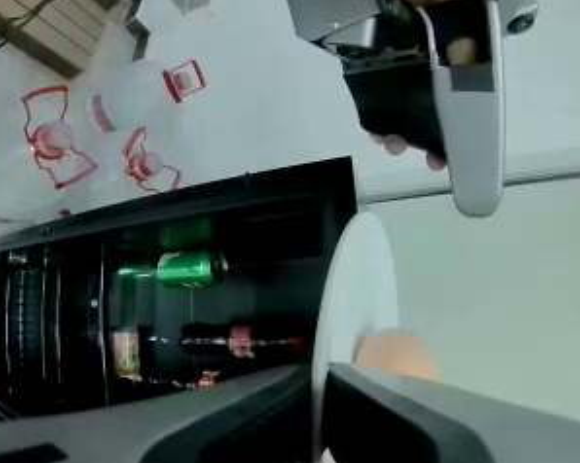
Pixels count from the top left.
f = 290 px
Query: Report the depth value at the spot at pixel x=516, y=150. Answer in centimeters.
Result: 63.9cm
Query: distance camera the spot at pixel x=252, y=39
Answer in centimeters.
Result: 108.0cm
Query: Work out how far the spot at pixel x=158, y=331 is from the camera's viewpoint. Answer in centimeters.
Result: 65.9cm
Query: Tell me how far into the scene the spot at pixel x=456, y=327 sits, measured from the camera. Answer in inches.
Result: 31.5in
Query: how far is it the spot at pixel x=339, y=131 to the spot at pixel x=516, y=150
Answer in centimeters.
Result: 53.1cm
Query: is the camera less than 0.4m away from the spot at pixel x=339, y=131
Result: no
